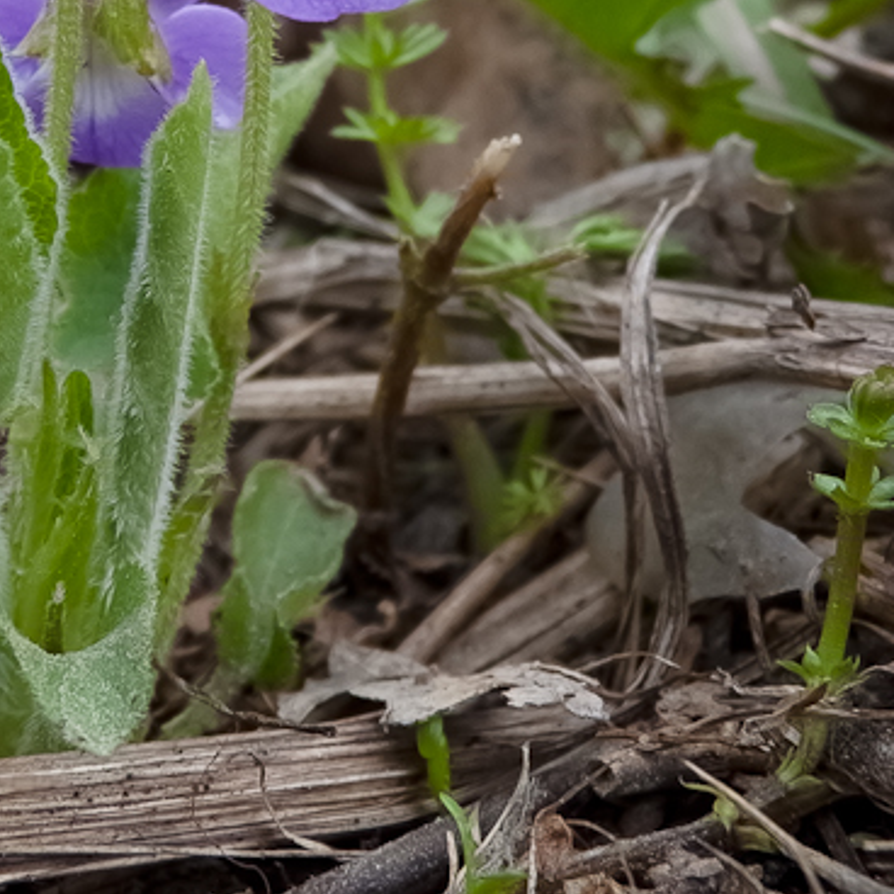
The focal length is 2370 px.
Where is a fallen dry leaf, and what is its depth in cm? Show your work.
Location: (440, 688)
Opposite edges: (280, 696), (603, 696)
Size in pixels = 603 - 280 = 323 px
Physical size ~ 1.3 cm
Distance from the camera = focal length * physical size / size in pixels = 2370 * 1.3 / 323 = 9.5 cm
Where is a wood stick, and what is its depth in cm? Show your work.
Location: (542, 389)
Opposite edges: (236, 404), (868, 355)
Size in pixels = sqrt((868 - 236)**2 + (404 - 355)**2) = 634 px
Physical size ~ 3.0 cm
Distance from the camera = focal length * physical size / size in pixels = 2370 * 3.0 / 634 = 11.2 cm
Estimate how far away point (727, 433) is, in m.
0.106
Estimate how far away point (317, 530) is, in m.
0.105
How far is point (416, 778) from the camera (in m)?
0.094
